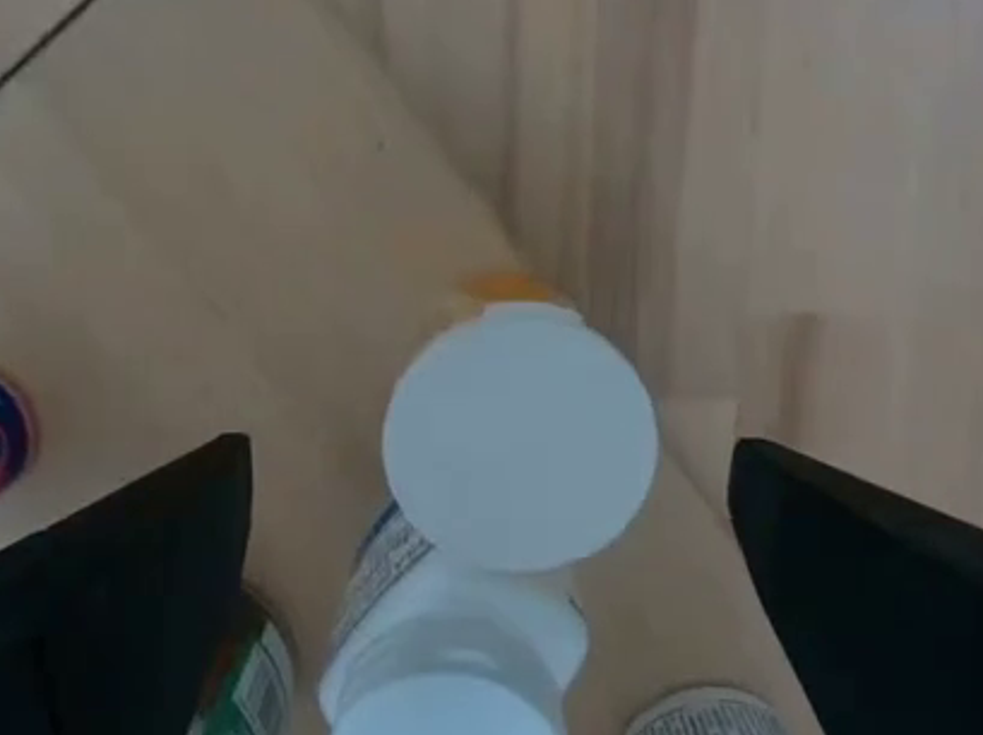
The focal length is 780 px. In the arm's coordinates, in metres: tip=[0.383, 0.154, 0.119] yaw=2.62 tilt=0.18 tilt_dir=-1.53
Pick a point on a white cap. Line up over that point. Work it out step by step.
White cap: pixel (520, 421)
Where the gripper would land: (511, 441)
Gap right in the image ≈ 0.002 m
Gap up in the image ≈ 0.003 m
Image right, in the arm's axes = (cos(yaw), sin(yaw)) = (cos(2.62), sin(2.62)) = (-0.867, 0.498)
Image up, in the arm's axes = (-sin(yaw), cos(yaw)) = (-0.498, -0.867)
Move = gap right · image right + gap up · image up = 0.002 · (-0.867, 0.498) + 0.003 · (-0.498, -0.867) = (-0.003, -0.002) m
New position = tip + move = (0.383, 0.154) + (-0.003, -0.002) = (0.380, 0.152) m
Length of the move = √((-0.003)² + (-0.002)²) = 0.004 m
Already lined up (within 0.02 m)? 0.004 < 0.02, so yes
